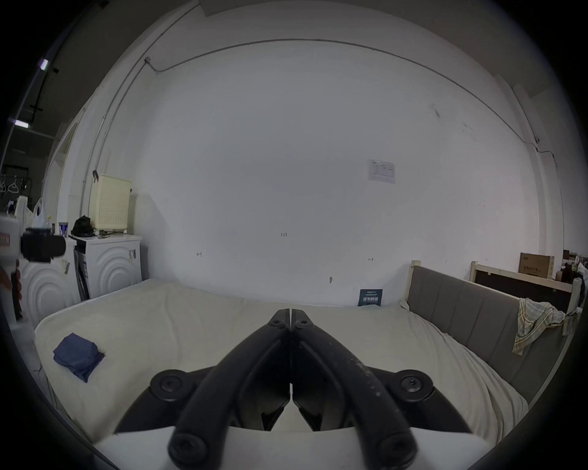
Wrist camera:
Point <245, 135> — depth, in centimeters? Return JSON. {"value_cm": 115.1}
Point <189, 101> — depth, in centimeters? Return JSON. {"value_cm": 117.3}
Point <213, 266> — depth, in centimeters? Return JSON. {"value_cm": 117.9}
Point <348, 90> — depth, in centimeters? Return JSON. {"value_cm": 108.9}
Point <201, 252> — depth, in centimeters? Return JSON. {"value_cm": 118.6}
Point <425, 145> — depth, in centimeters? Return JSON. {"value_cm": 106.9}
